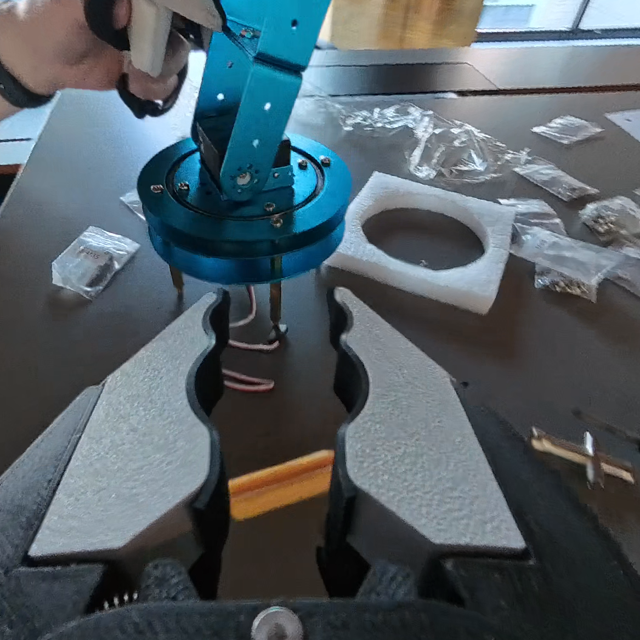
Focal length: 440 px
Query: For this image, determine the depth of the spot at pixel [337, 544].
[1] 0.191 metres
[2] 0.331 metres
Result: 1
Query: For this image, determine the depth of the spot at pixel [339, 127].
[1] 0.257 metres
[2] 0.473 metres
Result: 2
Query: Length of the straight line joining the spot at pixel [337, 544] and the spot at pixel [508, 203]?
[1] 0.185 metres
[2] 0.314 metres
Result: 2
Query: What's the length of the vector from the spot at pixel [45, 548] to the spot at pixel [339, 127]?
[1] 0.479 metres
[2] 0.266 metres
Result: 1
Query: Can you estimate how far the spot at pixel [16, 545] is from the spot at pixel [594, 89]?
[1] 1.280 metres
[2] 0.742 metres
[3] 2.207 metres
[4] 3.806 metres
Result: 2
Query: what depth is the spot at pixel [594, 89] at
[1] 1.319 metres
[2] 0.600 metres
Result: 2
